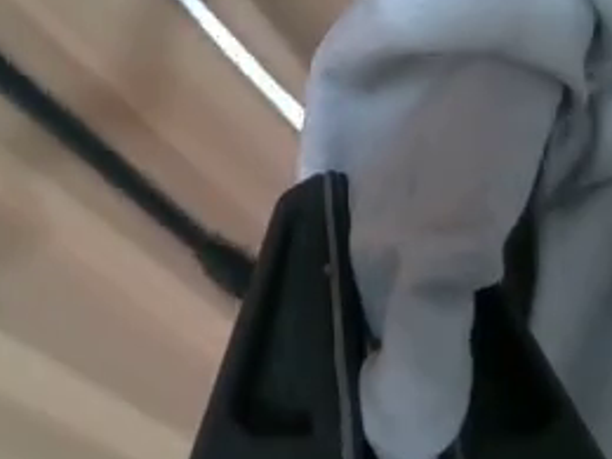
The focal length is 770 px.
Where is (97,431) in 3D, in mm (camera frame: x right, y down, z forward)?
(-244, 239, 895)

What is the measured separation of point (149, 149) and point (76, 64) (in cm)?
10.6

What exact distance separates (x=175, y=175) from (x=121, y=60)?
0.423ft

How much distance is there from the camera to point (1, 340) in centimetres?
78.2

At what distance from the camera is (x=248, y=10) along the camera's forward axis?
67.3 centimetres

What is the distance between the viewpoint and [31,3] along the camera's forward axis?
615mm

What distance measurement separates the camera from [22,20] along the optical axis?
0.619 metres

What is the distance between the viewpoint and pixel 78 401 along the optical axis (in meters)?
0.862

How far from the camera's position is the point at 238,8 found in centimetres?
66.9

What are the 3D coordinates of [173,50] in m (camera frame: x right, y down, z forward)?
(-0.116, -0.156, 0.673)

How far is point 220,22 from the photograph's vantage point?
672 millimetres

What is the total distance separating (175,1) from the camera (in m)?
0.648

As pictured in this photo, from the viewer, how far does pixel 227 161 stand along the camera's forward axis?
753 mm

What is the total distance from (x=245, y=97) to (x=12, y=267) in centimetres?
28.0

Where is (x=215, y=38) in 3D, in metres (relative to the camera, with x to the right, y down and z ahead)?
(-0.079, -0.168, 0.678)
